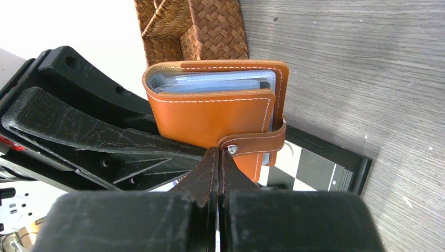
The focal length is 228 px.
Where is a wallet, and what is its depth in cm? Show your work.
Pixel: (209, 118)
Edges: (154, 118), (284, 122)
Apparent size = √((284 - 154)² + (122 - 118)²) = 130 px
Actual size ≈ 7.9 cm
Distance = focal length × actual size / apparent size = 228 × 7.9 / 130 = 13.9 cm
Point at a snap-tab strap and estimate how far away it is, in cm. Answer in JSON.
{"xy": [257, 143], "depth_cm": 13.9}
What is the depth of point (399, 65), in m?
0.177
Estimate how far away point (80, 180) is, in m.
0.157
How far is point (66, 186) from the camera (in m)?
0.146
